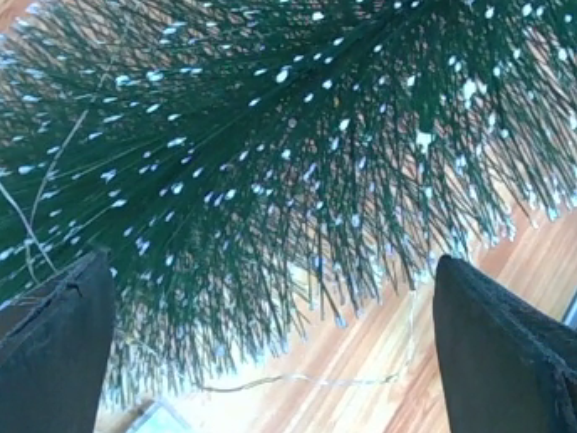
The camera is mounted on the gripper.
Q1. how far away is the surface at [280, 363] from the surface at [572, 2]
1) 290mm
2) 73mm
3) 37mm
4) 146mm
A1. 1

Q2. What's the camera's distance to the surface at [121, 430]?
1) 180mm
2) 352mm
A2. 2

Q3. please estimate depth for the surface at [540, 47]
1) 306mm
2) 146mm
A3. 2

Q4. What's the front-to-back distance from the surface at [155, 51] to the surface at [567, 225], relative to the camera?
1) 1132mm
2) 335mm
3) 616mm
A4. 2

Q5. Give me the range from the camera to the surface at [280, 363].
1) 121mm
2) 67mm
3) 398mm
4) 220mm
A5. 3

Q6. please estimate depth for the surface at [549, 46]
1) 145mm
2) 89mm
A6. 1

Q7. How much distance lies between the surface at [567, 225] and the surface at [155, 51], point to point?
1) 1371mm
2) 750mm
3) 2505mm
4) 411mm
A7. 4

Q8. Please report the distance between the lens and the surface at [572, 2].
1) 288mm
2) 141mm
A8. 2

